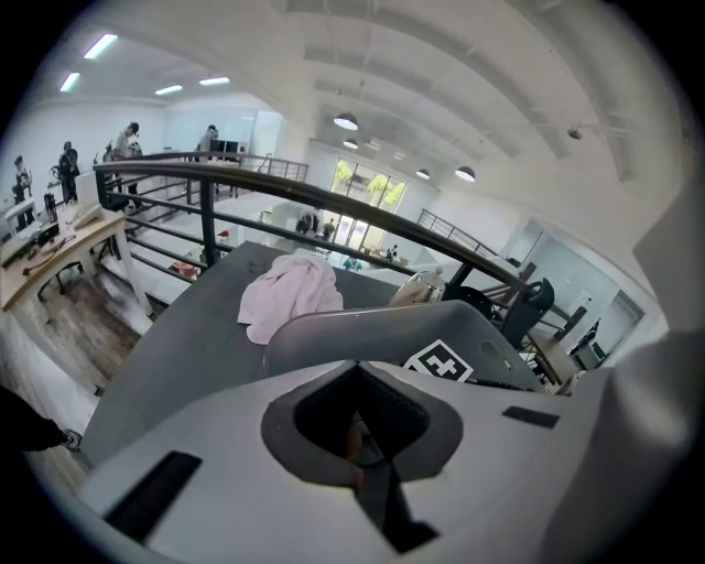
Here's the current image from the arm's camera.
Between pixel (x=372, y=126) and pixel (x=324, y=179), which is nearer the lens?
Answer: Closer: pixel (x=372, y=126)
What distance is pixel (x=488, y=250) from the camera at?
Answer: Around 3.67 metres.
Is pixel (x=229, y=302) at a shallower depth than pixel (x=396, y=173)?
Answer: yes
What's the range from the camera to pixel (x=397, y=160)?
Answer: It's 5.39 metres away.
